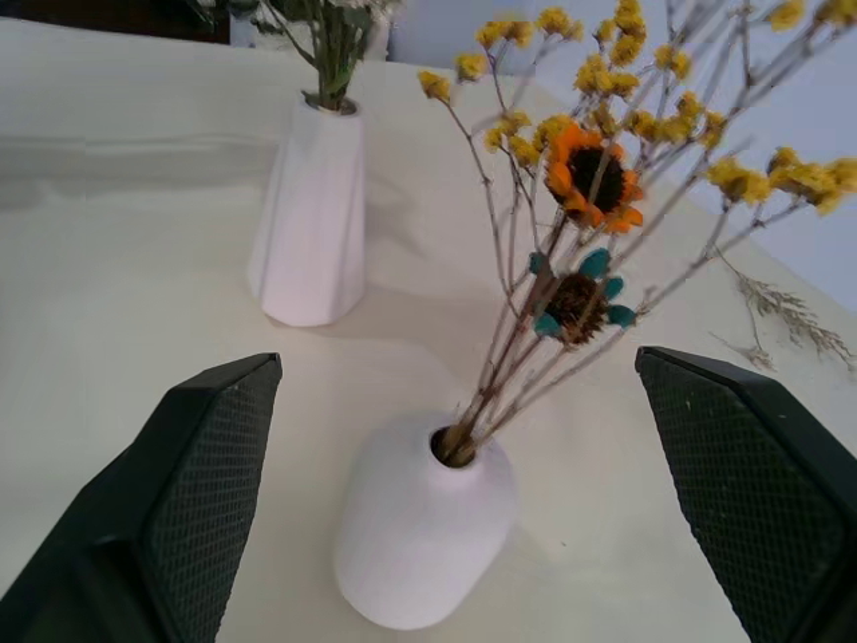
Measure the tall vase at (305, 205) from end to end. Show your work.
True size: about 14.0 cm
Opposite edges: (305, 101), (305, 326)
Size in the image = 326 - 101 = 225 px
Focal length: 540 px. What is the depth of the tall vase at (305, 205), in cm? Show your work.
Depth = focal length * true size / size in the image = 540 * 14.0 / 225 = 33.6 cm
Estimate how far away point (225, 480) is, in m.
0.075
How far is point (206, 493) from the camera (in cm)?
6.9
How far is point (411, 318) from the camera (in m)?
0.398
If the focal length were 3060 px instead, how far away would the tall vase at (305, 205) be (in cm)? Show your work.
Depth = focal length * true size / size in the image = 3060 * 14.0 / 225 = 190.4 cm
